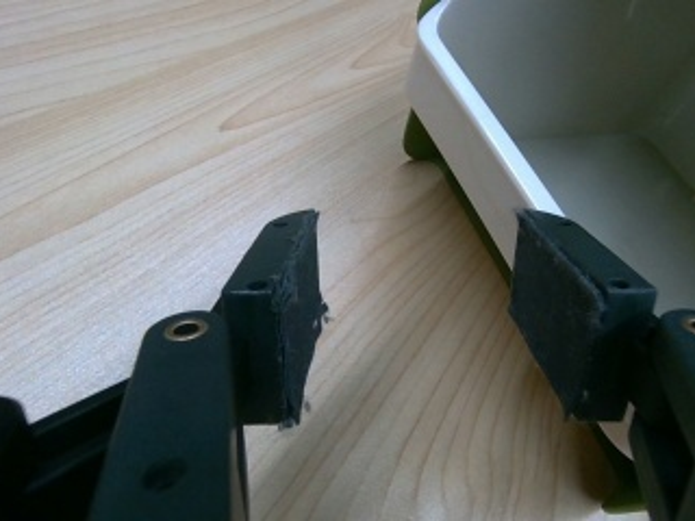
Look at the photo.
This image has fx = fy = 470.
Along the viewing direction, how far away is the spot at [296, 68]?
A: 98.8cm
B: 46.3cm
C: 21.7cm
D: 211.0cm
-> C
Where along the depth axis is the spot at [194, 179], counting from the camera?
A: 25.1cm
B: 17.0cm
-> B
How far does the camera sit from the spot at [420, 361]?
A: 65.3cm
B: 14.7cm
C: 31.0cm
-> B
How far does the spot at [628, 120] lie from the point of view of this shot?
A: 13.4cm
B: 21.0cm
-> B
Does the spot at [420, 387] lie beyond 20cm of the camera?
A: No
B: Yes
-> A
Tell me how far into the scene the spot at [57, 53] sits, measured from the camera.
A: 19.2cm
B: 33.2cm
C: 11.2cm
-> A
